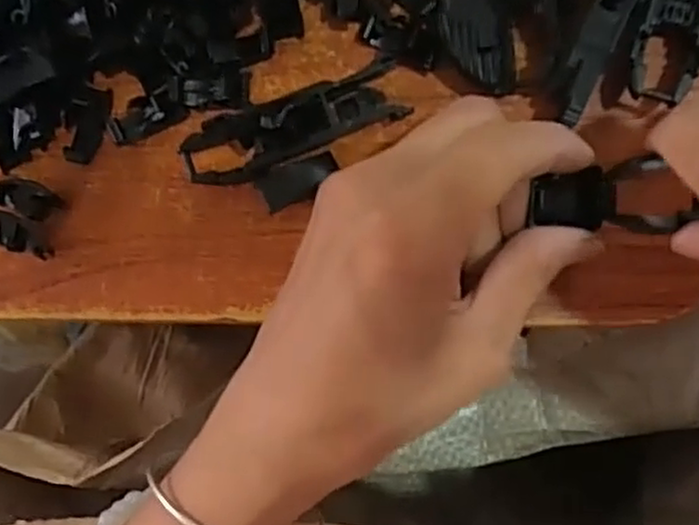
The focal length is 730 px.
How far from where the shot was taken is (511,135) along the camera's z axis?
0.191 m

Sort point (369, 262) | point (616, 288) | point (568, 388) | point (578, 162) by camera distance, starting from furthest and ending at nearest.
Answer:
point (568, 388) > point (616, 288) > point (578, 162) > point (369, 262)

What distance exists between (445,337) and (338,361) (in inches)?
1.09

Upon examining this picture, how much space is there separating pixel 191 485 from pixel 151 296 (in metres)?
0.070

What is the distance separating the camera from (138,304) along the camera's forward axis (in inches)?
9.81

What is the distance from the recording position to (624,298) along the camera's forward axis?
23.1cm

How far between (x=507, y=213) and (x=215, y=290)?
0.100 metres

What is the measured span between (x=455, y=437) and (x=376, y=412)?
170mm

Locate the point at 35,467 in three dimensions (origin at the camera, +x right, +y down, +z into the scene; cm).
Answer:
(-11.5, 7.5, 26.5)

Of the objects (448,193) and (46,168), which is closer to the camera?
(448,193)

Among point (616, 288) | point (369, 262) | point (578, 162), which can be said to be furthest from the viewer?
point (616, 288)

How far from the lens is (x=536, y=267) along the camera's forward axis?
0.664ft

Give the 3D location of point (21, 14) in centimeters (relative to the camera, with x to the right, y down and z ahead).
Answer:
(-10.4, -7.9, 23.0)

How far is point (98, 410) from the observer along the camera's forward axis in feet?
1.140

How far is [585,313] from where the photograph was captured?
0.762 feet

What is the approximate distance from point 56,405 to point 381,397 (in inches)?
8.74

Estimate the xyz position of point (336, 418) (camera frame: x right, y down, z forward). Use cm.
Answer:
(-0.3, 3.9, 18.5)

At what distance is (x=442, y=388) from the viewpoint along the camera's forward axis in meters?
0.189

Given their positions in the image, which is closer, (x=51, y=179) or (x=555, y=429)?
(x=51, y=179)

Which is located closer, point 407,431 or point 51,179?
point 407,431

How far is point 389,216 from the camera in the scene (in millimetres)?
170

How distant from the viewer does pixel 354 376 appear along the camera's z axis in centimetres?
18.0
